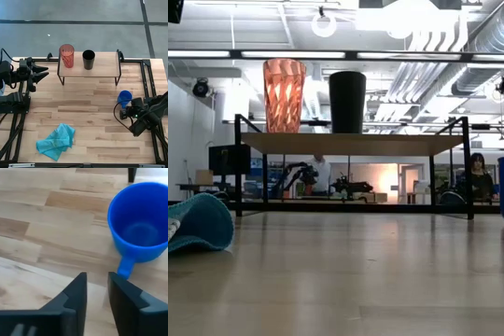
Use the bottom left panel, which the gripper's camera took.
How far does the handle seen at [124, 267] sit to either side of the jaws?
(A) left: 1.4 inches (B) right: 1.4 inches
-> B
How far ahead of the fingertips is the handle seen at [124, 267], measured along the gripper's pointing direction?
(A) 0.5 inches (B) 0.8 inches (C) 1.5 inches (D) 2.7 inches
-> D
